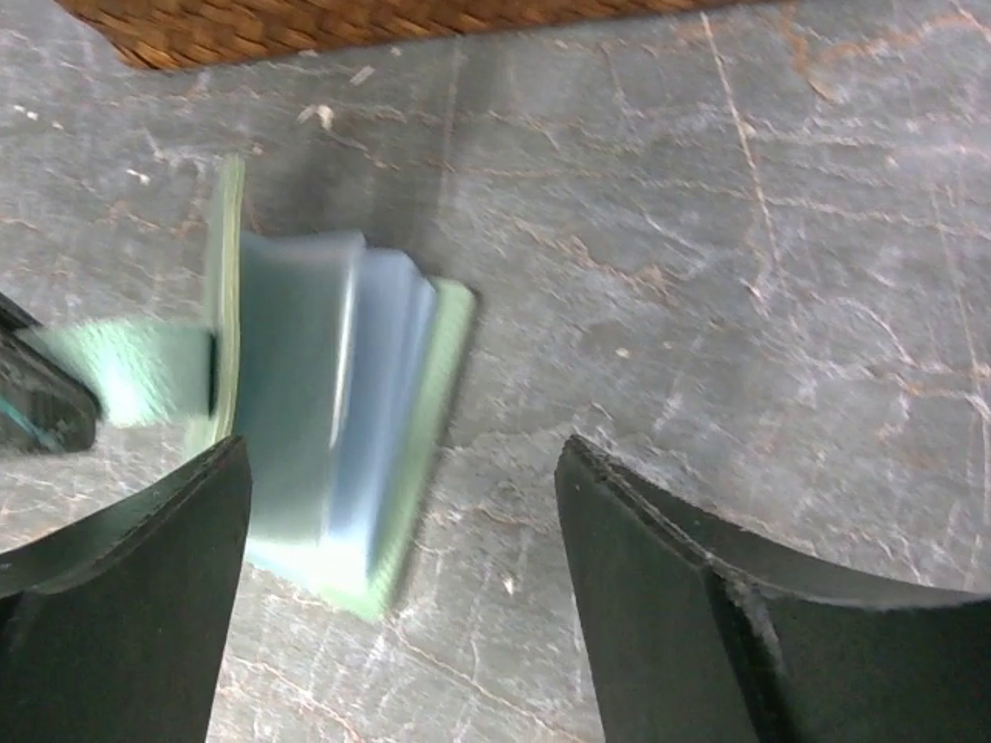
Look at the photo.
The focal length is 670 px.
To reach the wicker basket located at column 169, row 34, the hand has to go left.
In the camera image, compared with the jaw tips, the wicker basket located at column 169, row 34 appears higher.
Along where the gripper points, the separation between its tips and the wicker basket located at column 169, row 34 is 13.6 centimeters.
